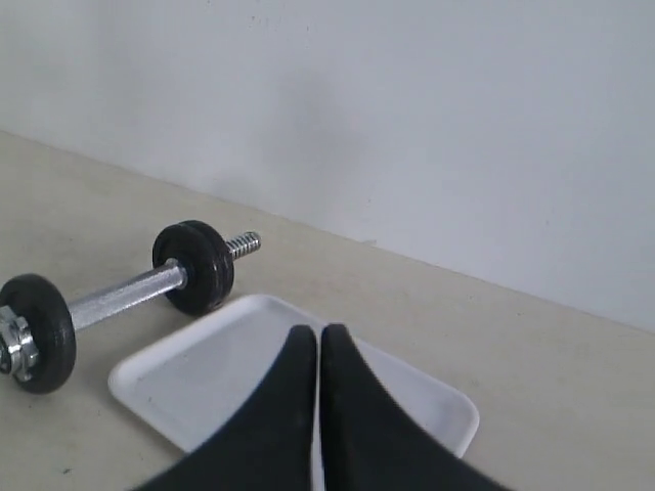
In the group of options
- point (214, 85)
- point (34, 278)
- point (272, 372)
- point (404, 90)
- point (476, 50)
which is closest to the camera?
point (272, 372)

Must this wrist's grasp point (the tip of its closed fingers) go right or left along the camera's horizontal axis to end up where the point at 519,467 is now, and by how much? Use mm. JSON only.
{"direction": "right", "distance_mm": 146}

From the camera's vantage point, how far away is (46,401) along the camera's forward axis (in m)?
0.384

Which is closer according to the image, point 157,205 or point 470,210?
point 470,210

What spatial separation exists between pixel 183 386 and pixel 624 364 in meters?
0.445

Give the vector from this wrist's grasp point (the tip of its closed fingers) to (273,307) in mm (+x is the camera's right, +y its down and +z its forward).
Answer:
(-56, 55, 418)

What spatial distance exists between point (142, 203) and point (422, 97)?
43.6 centimetres

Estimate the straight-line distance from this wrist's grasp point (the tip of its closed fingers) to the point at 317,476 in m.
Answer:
0.027

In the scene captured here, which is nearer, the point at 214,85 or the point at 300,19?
the point at 300,19

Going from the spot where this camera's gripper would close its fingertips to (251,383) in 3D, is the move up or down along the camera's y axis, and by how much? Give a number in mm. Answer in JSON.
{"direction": "down", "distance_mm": 102}

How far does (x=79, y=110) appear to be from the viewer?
0.897 m

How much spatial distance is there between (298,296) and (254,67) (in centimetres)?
34.0

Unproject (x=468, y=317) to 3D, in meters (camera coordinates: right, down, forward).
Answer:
(0.163, 0.105, 0.580)

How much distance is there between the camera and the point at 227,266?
0.493 m

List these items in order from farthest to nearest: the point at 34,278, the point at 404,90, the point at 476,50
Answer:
the point at 404,90 → the point at 476,50 → the point at 34,278

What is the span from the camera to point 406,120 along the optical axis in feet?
2.098

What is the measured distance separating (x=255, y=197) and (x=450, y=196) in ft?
1.003

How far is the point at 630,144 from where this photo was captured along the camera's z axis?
1.769 ft

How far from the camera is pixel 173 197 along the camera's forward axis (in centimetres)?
79.5

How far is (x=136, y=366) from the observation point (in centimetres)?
42.9

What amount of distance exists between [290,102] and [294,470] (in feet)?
2.215

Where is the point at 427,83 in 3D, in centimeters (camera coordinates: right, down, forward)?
(12.2, -17.2, 61.2)

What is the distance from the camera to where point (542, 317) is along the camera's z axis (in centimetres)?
60.2

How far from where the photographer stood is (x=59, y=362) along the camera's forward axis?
1.205ft

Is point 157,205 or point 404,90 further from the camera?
point 157,205

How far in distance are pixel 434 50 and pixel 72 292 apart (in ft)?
1.577

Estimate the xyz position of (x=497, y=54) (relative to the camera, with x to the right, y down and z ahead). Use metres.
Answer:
(0.191, -0.191, 0.567)
